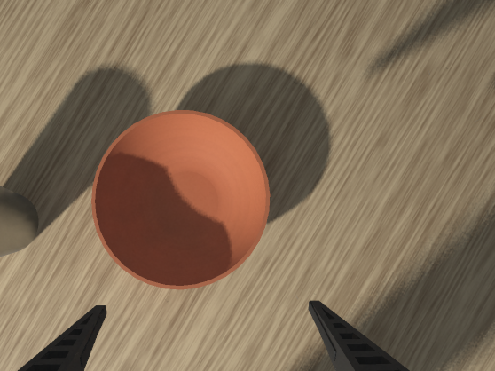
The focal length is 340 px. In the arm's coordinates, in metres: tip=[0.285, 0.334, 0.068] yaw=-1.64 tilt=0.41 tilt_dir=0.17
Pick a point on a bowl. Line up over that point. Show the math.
Bowl: at (180, 200)
Going straight down, the gripper lands at: (222, 277)
Gap right in the image ~ -0.036 m
Gap up in the image ~ 0.069 m
Image right, in the arm's axes = (cos(yaw), sin(yaw)) = (cos(-1.64), sin(-1.64)) = (-0.069, -0.998)
Image up, in the arm's axes = (-sin(yaw), cos(yaw)) = (0.998, -0.069)
Move = gap right * image right + gap up * image up = -0.036 * (-0.069, -0.998) + 0.069 * (0.998, -0.069) = (0.071, 0.031) m
Target = tip + move = (0.285, 0.334) + (0.071, 0.031) = (0.356, 0.365) m
Distance to move = sqrt(0.071**2 + 0.031**2) = 0.077 m
Lined up before the move (within 0.02 m)? 0.077 >= 0.02, so no
